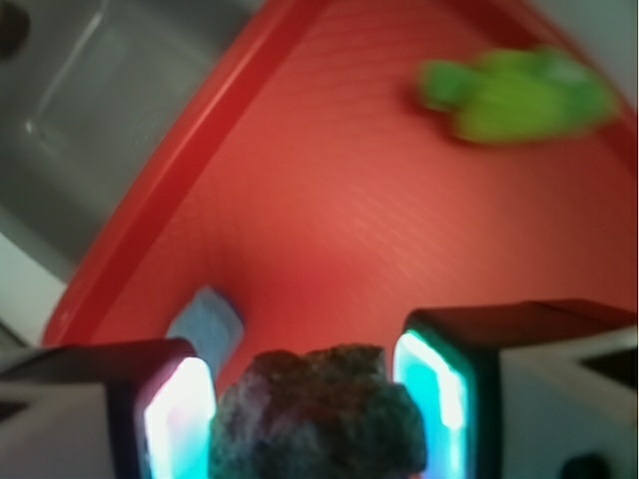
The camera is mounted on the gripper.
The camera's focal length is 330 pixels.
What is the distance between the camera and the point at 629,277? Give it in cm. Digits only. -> 16.0
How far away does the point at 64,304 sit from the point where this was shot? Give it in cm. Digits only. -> 15.3
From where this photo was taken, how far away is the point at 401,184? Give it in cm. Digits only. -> 16.3
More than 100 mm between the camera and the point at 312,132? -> yes
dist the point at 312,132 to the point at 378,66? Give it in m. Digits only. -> 0.046
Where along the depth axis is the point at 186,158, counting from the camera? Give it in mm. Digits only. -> 152
